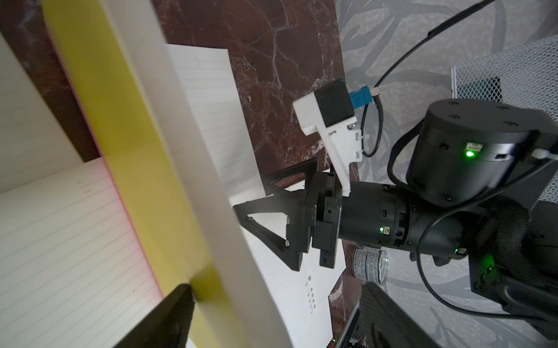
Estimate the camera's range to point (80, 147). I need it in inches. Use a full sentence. In camera coordinates, point (80, 147) has a depth of 5.6 in.
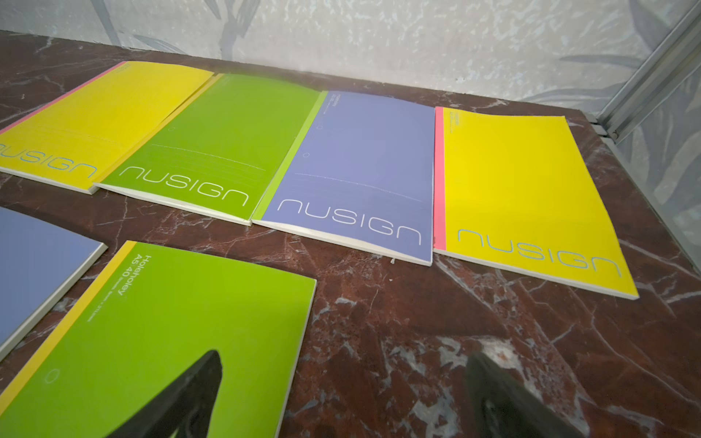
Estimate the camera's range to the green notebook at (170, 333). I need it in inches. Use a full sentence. In camera coordinates, the green notebook at (170, 333) has a depth of 6.0 in.
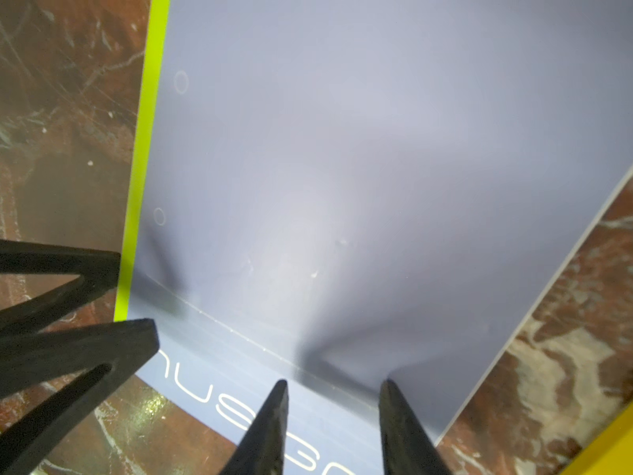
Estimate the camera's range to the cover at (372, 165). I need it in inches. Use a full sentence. In camera coordinates, the cover at (372, 165) has a depth of 3.2 in.
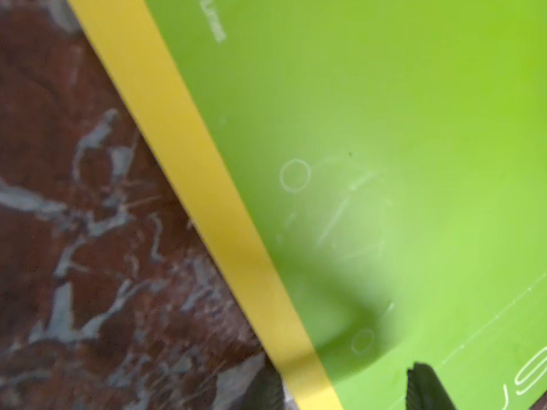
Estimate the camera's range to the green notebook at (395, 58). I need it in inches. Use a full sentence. In camera coordinates, the green notebook at (395, 58) has a depth of 3.1 in.
